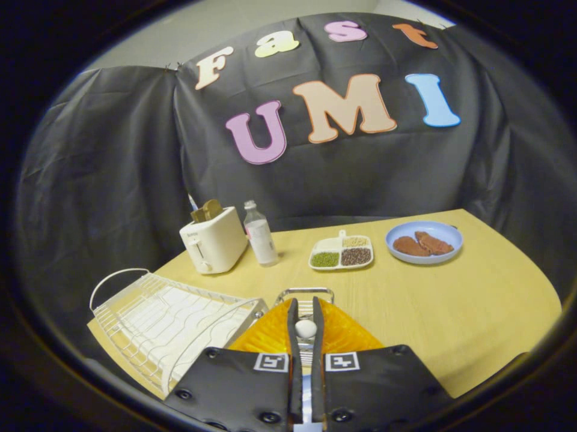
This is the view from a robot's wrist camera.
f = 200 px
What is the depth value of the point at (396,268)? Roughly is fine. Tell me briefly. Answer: 15 in from the camera.
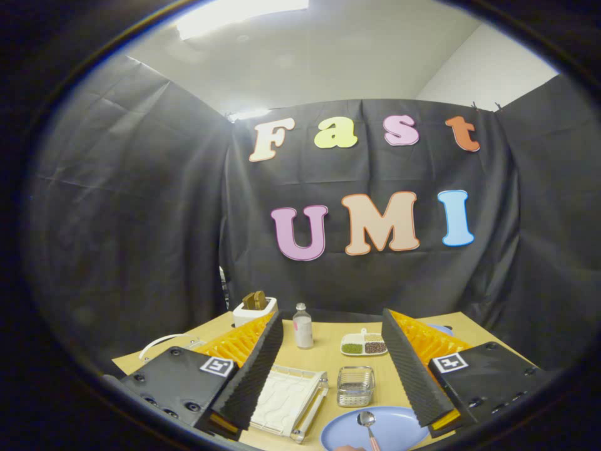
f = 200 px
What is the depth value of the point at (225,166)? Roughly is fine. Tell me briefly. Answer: 50 in from the camera.
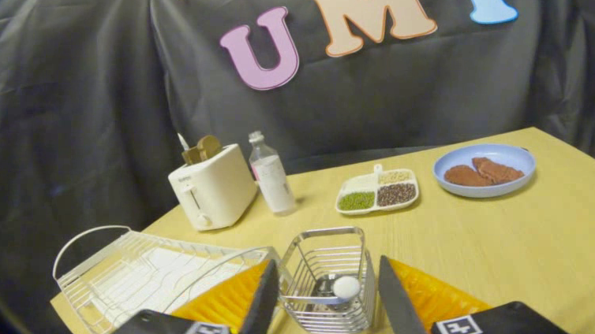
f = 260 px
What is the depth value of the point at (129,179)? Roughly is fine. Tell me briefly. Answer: 34 in from the camera.
